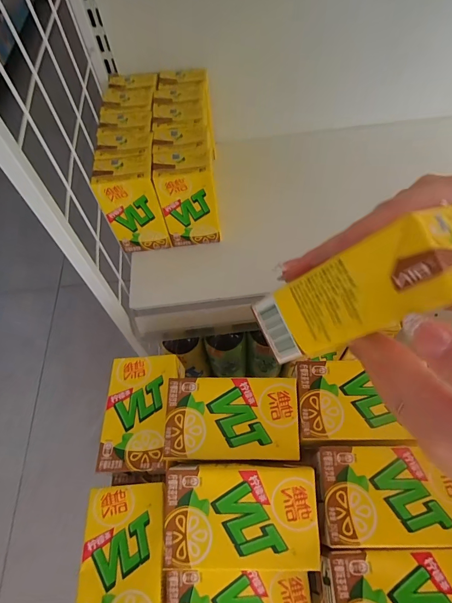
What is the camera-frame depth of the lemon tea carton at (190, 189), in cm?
40.7
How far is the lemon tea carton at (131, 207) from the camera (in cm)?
40.6
